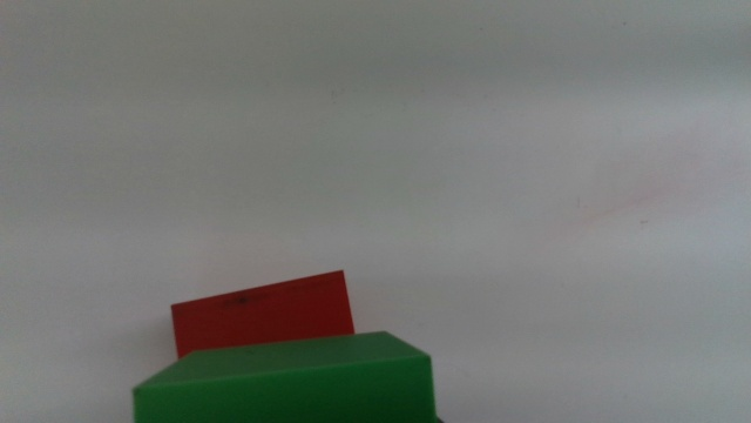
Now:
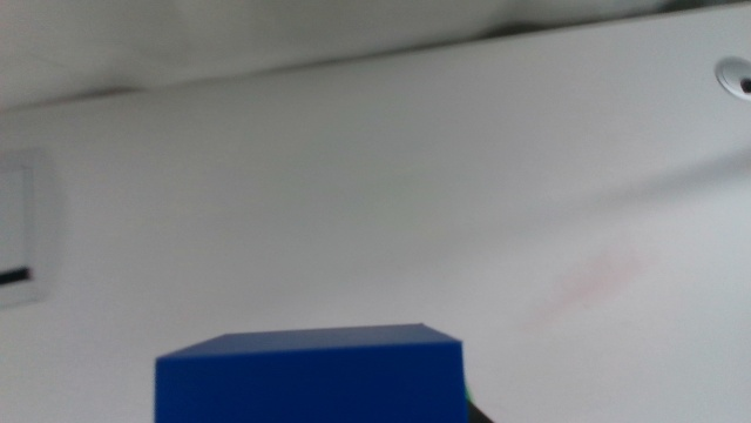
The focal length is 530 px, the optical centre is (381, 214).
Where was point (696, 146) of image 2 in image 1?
out of view
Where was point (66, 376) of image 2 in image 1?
out of view
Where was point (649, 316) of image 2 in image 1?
[710, 259]
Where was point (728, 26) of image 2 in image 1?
out of view
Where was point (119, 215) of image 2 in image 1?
out of view
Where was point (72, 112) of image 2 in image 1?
out of view
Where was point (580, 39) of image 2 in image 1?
out of view
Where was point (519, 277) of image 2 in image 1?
[491, 154]
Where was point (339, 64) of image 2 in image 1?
out of view
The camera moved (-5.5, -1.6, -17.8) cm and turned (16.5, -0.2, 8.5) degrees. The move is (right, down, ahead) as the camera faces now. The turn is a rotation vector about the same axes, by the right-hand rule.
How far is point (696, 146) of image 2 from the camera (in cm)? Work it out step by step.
In image 1: out of view, so can't triangulate
Depth ≈ 40.2 cm
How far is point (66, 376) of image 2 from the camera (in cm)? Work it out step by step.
In image 1: out of view, so can't triangulate
Depth ≈ 36.3 cm
